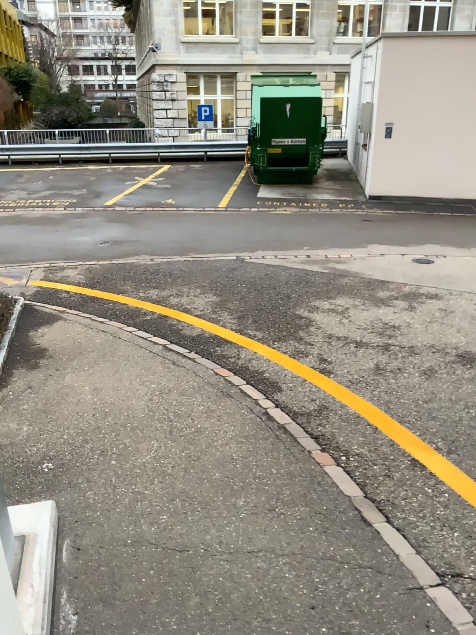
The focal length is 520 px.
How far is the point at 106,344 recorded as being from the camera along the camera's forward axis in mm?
4609

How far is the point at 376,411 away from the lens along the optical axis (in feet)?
11.6

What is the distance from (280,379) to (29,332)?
2.40 metres

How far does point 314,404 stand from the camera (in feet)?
12.2

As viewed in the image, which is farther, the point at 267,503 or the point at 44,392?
the point at 44,392

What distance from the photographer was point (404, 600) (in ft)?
7.15

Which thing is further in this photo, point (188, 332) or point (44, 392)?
point (188, 332)

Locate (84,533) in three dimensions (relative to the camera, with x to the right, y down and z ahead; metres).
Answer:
(-0.73, 1.07, 2.52)

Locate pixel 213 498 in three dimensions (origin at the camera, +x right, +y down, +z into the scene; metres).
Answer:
(-0.13, 0.99, 2.76)

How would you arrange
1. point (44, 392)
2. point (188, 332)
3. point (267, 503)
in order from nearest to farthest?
point (267, 503) → point (44, 392) → point (188, 332)

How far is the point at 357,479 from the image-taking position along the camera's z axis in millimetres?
2924

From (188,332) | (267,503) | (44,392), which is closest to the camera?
(267,503)

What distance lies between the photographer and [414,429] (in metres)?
3.39

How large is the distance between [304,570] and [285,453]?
86 centimetres

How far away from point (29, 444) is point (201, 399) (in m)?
1.16

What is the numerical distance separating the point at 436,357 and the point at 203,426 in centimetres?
220

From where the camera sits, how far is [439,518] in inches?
104

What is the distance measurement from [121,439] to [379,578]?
5.55ft

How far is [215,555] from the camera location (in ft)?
7.89

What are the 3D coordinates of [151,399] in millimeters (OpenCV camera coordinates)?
(-609, 631, 3727)

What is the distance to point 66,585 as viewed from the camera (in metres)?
2.25

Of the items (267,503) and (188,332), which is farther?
(188,332)

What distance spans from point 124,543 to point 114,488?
397mm
